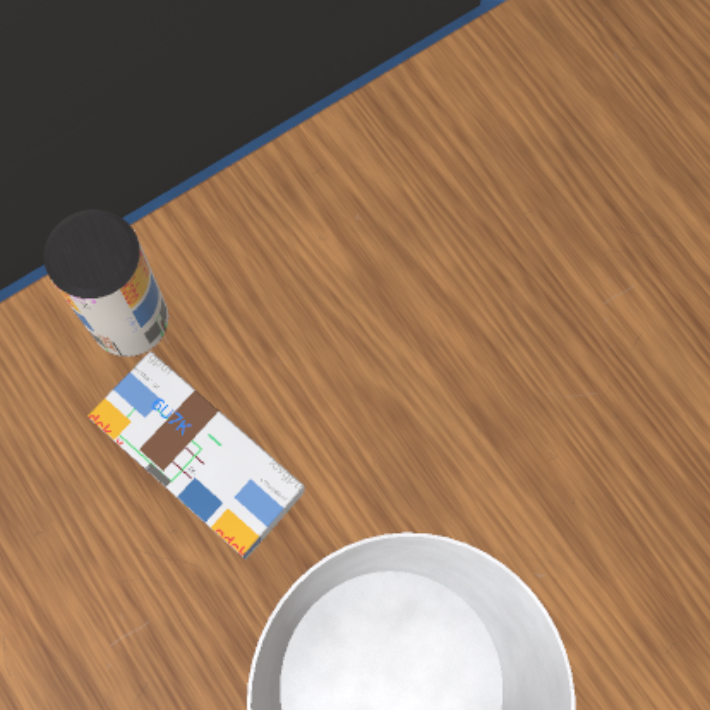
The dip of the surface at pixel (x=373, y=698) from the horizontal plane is 0 deg.
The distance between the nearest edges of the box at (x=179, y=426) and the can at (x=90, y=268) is 0.01 meters.
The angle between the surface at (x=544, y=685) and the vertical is 5 deg.
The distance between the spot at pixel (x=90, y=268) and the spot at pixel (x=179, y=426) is 0.13 meters.
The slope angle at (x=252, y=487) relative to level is 0 deg.
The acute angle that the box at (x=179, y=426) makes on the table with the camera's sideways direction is 41 deg.
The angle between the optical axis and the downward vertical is 15 deg.
